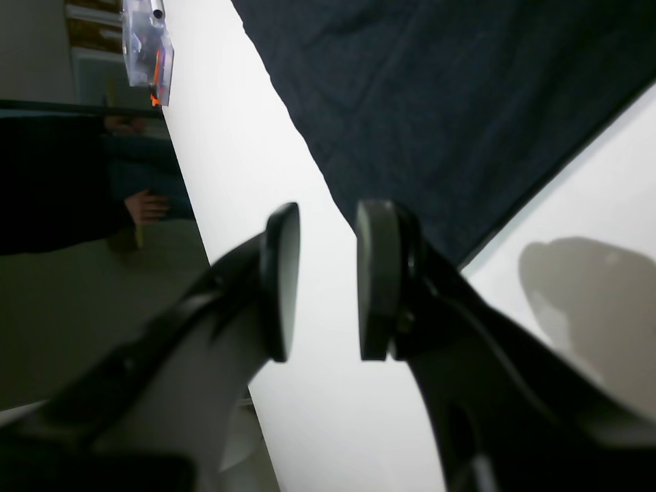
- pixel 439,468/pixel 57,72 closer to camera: Pixel 439,468
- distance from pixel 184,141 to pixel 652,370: 0.814 metres
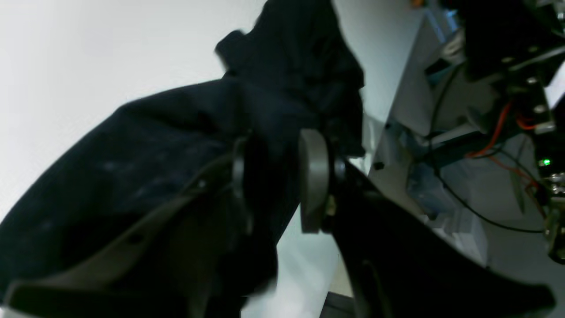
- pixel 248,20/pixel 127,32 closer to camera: Pixel 127,32
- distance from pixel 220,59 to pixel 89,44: 0.107 metres
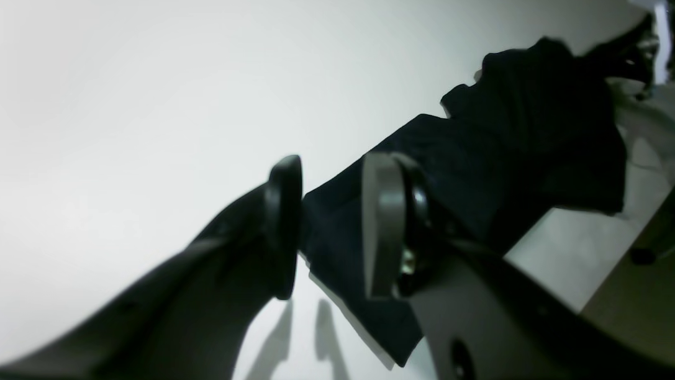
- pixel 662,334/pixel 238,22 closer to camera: Pixel 238,22
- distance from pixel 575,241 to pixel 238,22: 0.462 metres
